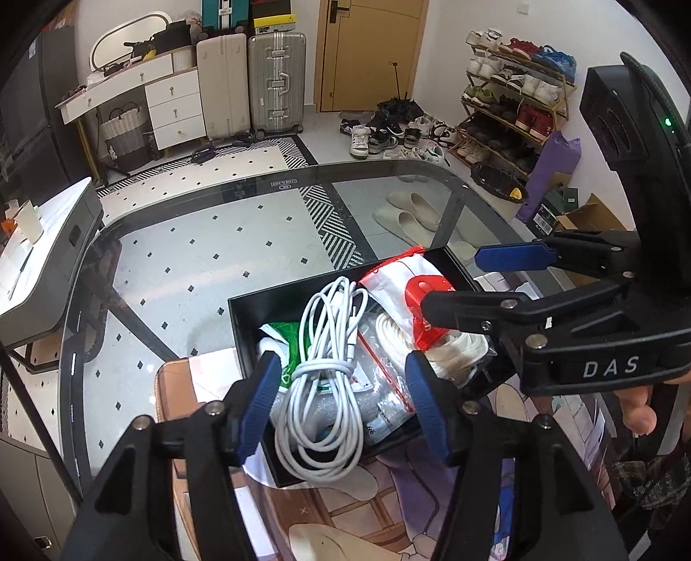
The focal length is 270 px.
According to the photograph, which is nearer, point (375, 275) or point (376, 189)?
point (375, 275)

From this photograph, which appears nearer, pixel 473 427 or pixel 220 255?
pixel 473 427

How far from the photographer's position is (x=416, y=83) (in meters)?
1.820

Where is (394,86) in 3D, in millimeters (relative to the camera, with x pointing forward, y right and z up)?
(1828, 441, 1774)

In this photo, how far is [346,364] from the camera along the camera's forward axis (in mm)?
134

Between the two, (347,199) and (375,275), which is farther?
(347,199)

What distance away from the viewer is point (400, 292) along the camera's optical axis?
0.163 meters

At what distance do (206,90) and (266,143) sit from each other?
540 millimetres

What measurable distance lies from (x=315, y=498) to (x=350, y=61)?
2.418 m

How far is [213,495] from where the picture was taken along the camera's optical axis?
0.040 meters

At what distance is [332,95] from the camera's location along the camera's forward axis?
5.867ft

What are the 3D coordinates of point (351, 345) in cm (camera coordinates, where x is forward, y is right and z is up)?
(15.1, 0.4, -3.4)

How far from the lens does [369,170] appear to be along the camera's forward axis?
0.455m

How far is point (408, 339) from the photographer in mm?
156

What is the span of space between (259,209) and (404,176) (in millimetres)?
707

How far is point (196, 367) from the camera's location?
199 millimetres

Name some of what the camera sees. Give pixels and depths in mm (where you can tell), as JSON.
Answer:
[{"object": "shoe rack", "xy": [514, 104], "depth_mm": 1023}, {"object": "printed mat", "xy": [346, 509], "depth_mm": 143}, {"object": "coiled white cable", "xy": [322, 376]}, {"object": "green-and-white packet", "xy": [292, 343], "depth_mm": 170}, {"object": "black open box", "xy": [244, 322], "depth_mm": 170}]

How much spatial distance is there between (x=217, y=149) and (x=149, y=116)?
0.569m
